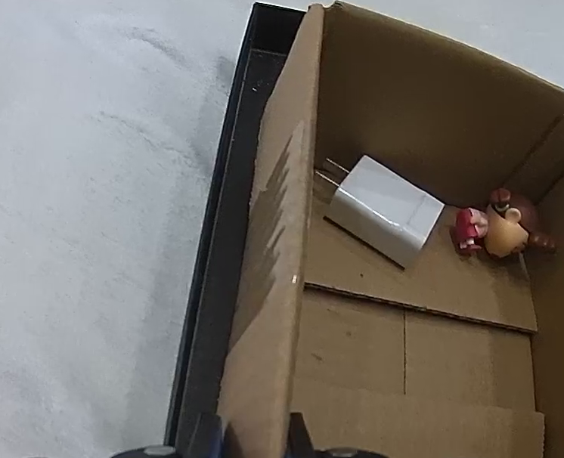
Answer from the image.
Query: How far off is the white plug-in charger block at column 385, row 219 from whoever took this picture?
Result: That's 250mm.
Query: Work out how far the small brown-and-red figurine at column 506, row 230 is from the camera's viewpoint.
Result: Close to 258mm.
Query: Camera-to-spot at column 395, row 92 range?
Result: Approximately 243mm.
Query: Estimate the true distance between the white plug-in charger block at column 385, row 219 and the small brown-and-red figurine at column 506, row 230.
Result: My estimate is 63mm.
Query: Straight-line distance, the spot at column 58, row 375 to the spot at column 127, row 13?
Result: Estimated: 247mm.
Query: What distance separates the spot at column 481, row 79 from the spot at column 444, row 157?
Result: Approximately 49mm.
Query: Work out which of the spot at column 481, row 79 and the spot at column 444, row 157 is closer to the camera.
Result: It's the spot at column 481, row 79.
